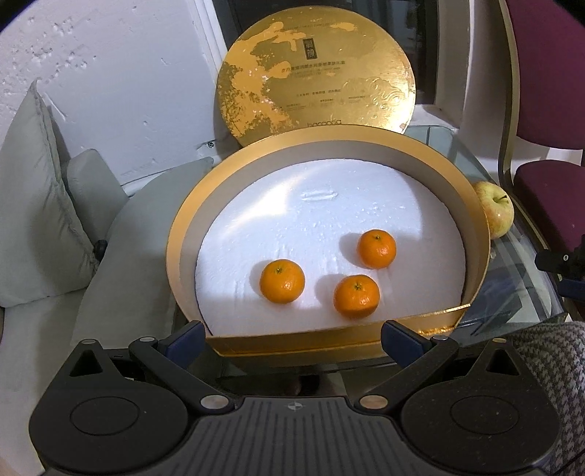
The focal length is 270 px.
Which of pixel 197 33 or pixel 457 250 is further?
pixel 197 33

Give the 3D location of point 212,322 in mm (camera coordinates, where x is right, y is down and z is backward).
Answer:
(-97, 74, -295)

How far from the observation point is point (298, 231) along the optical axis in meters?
0.351

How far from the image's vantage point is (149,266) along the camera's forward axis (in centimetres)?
35.9

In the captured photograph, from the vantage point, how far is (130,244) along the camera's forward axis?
0.397m

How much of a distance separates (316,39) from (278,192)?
308 millimetres

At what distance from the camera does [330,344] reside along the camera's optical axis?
0.218 m

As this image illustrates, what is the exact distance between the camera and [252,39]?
0.387 m

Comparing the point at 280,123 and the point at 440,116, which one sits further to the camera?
the point at 440,116

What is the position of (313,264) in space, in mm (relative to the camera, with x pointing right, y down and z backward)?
(19, 8, -318)

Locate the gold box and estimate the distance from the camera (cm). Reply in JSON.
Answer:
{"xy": [475, 234], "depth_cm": 25.4}

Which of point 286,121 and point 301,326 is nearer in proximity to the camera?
point 301,326

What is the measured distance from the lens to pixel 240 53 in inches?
15.62

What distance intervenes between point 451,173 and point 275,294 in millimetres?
263

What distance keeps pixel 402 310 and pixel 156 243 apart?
35.4 centimetres

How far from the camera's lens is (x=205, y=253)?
0.359 metres

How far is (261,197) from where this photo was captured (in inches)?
15.92

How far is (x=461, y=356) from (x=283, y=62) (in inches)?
19.86
